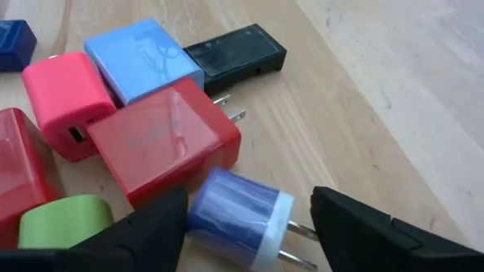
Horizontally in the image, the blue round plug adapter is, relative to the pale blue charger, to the right.
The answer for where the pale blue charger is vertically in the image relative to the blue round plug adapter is up.
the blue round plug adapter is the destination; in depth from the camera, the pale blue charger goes closer
